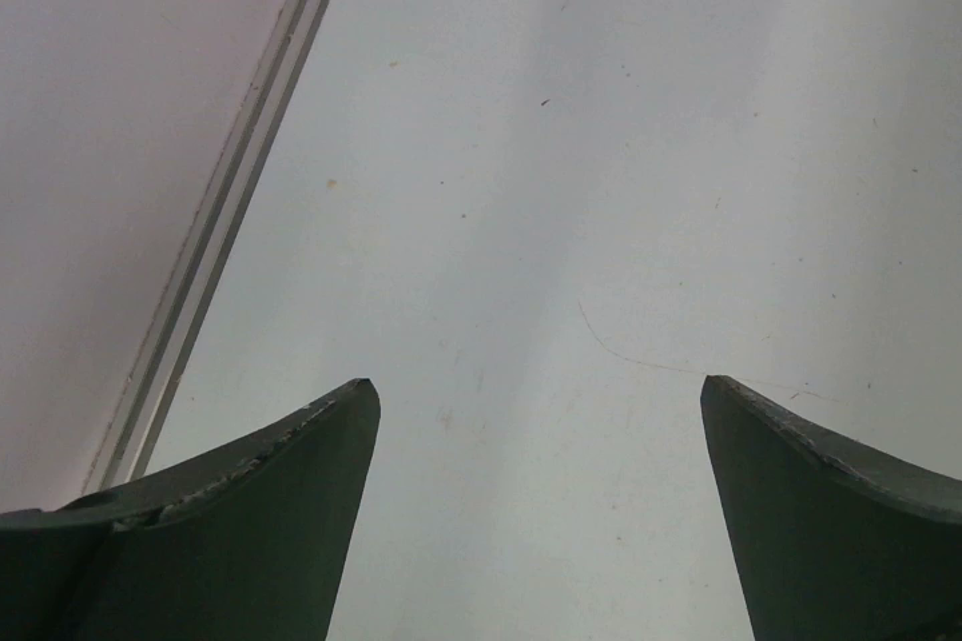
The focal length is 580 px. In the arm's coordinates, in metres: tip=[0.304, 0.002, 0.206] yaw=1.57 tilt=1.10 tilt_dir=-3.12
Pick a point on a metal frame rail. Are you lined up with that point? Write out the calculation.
Metal frame rail: at (214, 254)
Spot straight below the gripper: (561, 428)
Gap right in the picture ~ -0.241 m
Gap up in the picture ~ 0.122 m
Picture right, in the arm's axes = (cos(yaw), sin(yaw)) = (cos(1.57), sin(1.57)) = (0.001, 1.000)
Picture up, in the arm's axes = (-sin(yaw), cos(yaw)) = (-1.000, 0.001)
Move = gap right * picture right + gap up * picture up = -0.241 * (0.001, 1.000) + 0.122 * (-1.000, 0.001) = (-0.122, -0.241) m
New position = tip + move = (0.304, 0.002) + (-0.122, -0.241) = (0.182, -0.239) m
Distance to move = sqrt((-0.122)**2 + (-0.241)**2) = 0.270 m
Lined up (within 0.02 m)? 0.270 >= 0.02, so no
